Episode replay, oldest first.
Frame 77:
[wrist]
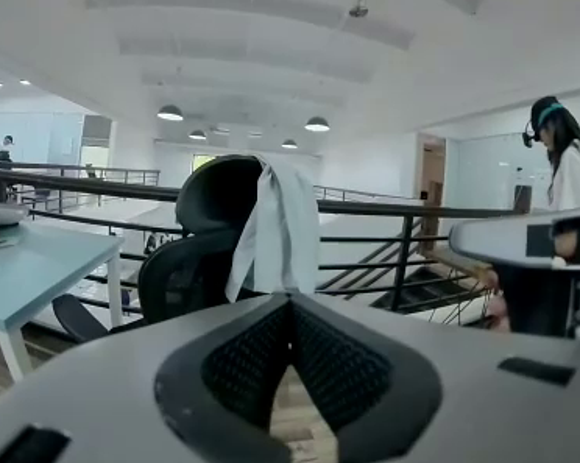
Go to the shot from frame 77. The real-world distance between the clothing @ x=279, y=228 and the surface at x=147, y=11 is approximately 494 cm.
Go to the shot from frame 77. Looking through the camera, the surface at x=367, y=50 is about 354 cm away.
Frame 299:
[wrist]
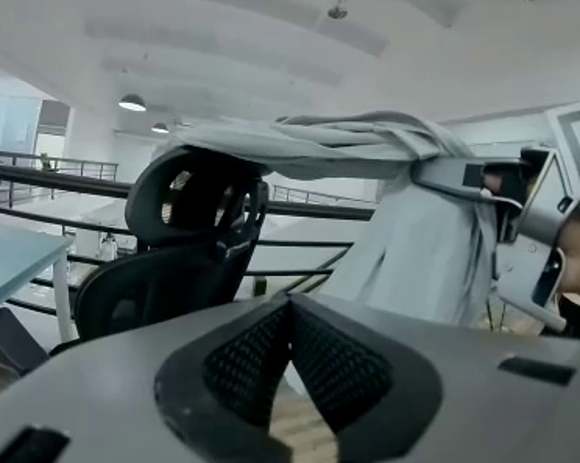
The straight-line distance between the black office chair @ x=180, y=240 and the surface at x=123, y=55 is 610 cm.
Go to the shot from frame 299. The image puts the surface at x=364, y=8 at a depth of 239 cm.
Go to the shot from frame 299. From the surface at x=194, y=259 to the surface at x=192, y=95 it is 664 cm.
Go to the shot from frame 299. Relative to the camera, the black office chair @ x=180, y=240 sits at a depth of 37 cm.
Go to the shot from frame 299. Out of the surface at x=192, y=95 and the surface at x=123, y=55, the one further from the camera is the surface at x=192, y=95.
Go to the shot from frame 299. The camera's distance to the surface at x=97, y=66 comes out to 372 cm.
